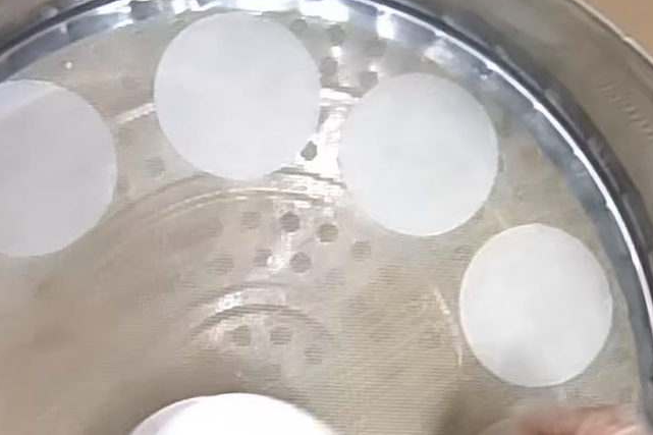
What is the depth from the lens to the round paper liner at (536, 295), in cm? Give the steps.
Edge pixels: (536, 223), (536, 387)
True size across the view ≈ 10.1 cm
Size in the image = 387 - 223 = 164 px
Focal length ≈ 770 px
Distance = focal length · true size / size in the image = 770 · 10.1 / 164 = 47.4 cm
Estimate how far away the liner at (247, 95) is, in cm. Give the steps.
Edge pixels: (236, 11), (236, 179)
True size across the view ≈ 10.0 cm
Size in the image = 179 - 11 = 168 px
Distance = focal length · true size / size in the image = 770 · 10.0 / 168 = 45.8 cm
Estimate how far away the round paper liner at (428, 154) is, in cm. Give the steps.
Edge pixels: (418, 72), (418, 236)
True size across the view ≈ 9.9 cm
Size in the image = 236 - 72 = 164 px
Distance = focal length · true size / size in the image = 770 · 9.9 / 164 = 46.5 cm
